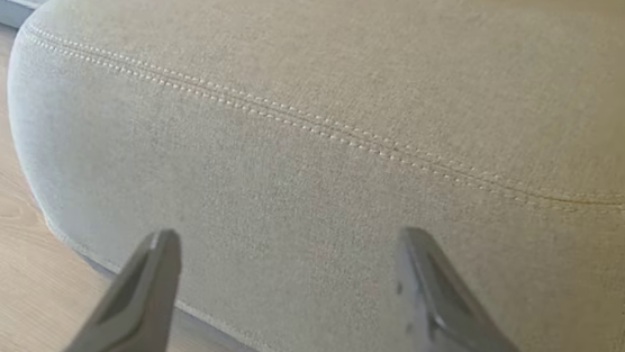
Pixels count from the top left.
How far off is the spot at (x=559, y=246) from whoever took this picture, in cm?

30.4 cm

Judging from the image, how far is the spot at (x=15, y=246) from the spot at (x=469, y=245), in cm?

64.5 cm

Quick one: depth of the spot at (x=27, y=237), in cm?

74.5 cm

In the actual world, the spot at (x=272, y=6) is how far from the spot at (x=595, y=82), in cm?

23.7 cm

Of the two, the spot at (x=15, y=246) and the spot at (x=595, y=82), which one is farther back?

the spot at (x=15, y=246)

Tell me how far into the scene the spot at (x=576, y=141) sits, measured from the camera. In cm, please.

32.1 cm

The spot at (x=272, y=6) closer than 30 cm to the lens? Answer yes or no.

no

